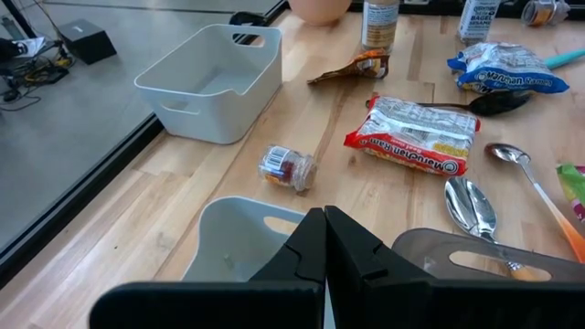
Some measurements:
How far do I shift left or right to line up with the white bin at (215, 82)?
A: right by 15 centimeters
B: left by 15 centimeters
B
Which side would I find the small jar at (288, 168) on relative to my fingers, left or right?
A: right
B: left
B
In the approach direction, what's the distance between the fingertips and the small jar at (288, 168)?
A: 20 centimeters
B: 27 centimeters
A
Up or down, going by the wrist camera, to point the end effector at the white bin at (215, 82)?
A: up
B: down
A
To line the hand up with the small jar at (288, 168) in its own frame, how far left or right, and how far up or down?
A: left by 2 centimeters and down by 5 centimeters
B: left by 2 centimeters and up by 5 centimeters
A
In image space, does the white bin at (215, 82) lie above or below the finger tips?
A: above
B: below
A
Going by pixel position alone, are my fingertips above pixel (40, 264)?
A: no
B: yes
B
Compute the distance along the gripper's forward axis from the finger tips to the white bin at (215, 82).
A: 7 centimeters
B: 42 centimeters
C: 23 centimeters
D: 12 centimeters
B
